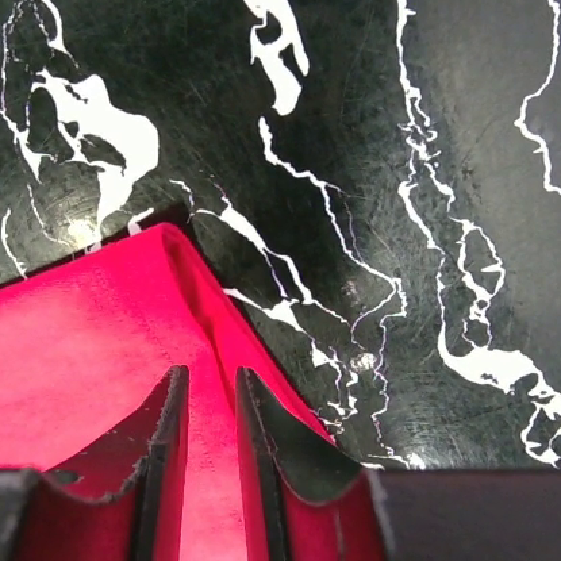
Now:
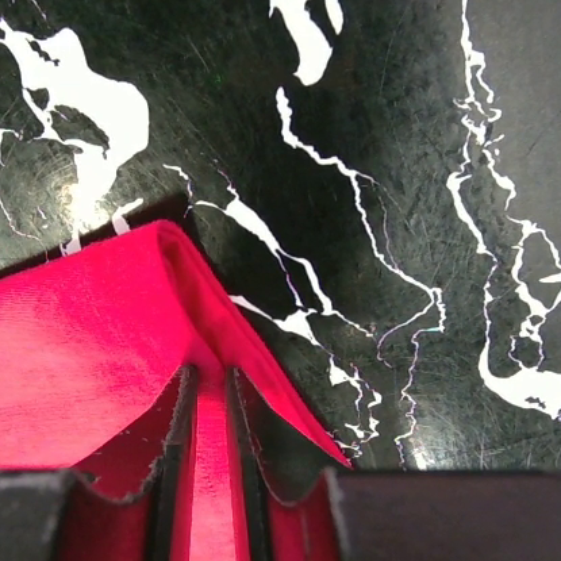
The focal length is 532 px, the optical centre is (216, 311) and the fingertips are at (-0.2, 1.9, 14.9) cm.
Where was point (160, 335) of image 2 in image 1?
[164, 324]
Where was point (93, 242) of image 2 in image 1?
[111, 242]
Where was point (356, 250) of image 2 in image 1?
[328, 248]
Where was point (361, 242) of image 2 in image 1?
[332, 241]
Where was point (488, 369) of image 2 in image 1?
[446, 349]
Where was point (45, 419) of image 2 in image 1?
[66, 402]
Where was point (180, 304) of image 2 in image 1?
[181, 296]
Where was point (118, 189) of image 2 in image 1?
[133, 201]
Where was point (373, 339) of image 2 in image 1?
[347, 325]
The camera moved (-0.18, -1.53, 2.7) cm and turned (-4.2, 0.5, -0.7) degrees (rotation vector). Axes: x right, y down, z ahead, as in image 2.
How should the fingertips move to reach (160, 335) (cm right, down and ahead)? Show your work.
Match in image 1: (164, 324)
Lens distortion: small
Without the rotation = (164, 324) rotated by (4.2, -0.5, 0.7) degrees = (159, 284)
Shift in y = 284 - 335 = -51 px
Pixels from centre = 284 - 311 = -27 px
Depth = (focal length × move down - pixels from centre × move ahead) / shift = (532 × (-1.53) - (-27) × 2.7) / (-51) = (-813.96 - (-72.9)) / (-51) = -741.06 / (-51) = 14.5 cm
Right of the camera = (x - centre x) × depth / focal length = (160 - 216) × 14.5 / 532 = -1.5 cm
Down from the camera = (y - centre y) × depth / focal length = (335 - 311) × 14.5 / 532 = 0.7 cm
From the fingertips = (right, down, depth) - fingertips = (-1.5, 0.7, 14.5) - (-0.2, 1.9, 14.9) = (-1.3, -1.2, -0.4) cm
Would closing now pinch that exact spot? maybe
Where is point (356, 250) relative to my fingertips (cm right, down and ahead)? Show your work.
Match in image 1: (328, 248)
Lens distortion: small
Without the rotation = (328, 248) rotated by (4.2, -0.5, 0.7) degrees = (325, 210)
Shift in y = 210 - 250 = -40 px
Pixels from centre = 210 - 311 = -101 px
Depth = (focal length × move down - pixels from centre × move ahead) / shift = (532 × (-1.53) - (-101) × 2.7) / (-40) = (-813.96 - (-272.7)) / (-40) = -541.26 / (-40) = 13.5 cm
Right of the camera = (x - centre x) × depth / focal length = (356 - 216) × 13.5 / 532 = 3.6 cm
Down from the camera = (y - centre y) × depth / focal length = (250 - 311) × 13.5 / 532 = -1.5 cm
From the fingertips = (right, down, depth) - fingertips = (3.6, -1.5, 13.5) - (-0.2, 1.9, 14.9) = (3.8, -3.4, -1.4) cm
Would closing now pinch that exact spot? no
